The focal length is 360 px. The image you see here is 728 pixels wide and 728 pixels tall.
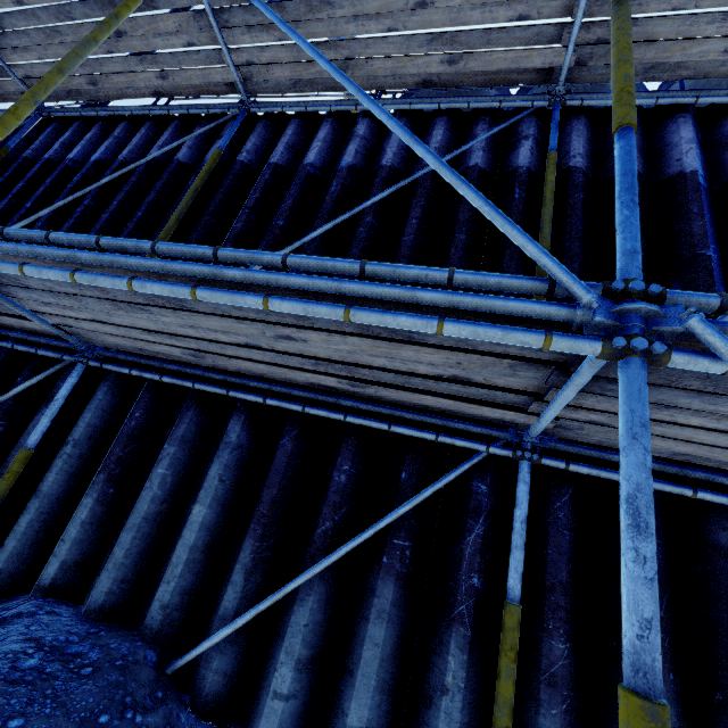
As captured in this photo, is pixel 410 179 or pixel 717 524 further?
pixel 410 179

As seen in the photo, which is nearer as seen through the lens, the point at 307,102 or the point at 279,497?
the point at 279,497

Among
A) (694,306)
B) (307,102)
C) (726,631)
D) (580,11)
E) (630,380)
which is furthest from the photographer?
(307,102)

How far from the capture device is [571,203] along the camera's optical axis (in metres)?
3.52

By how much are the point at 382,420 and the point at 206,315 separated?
61.7 inches

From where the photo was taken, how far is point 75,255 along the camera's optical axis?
71.2 inches

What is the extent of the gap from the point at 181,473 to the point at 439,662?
233 cm

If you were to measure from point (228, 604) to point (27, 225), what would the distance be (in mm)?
5802

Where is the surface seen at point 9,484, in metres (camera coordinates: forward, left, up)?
(3.05, 2.97, -1.01)

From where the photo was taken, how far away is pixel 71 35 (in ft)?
16.3

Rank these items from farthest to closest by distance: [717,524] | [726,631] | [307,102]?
[307,102] > [717,524] > [726,631]

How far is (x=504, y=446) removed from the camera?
8.86ft

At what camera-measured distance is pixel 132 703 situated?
6.55ft

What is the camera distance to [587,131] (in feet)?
13.1

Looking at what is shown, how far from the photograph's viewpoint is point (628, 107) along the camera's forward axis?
158 centimetres

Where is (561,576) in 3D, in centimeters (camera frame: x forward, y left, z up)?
(223, -121, -130)

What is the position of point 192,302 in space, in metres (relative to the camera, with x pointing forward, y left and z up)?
(2.05, 0.96, 0.35)

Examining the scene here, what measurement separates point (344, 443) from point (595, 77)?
15.2 feet

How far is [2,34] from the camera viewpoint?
5211 millimetres

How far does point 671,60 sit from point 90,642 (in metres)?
6.88

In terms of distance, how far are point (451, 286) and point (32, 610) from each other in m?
3.46

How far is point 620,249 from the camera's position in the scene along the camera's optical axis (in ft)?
4.29

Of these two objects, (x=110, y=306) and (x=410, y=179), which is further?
(x=410, y=179)
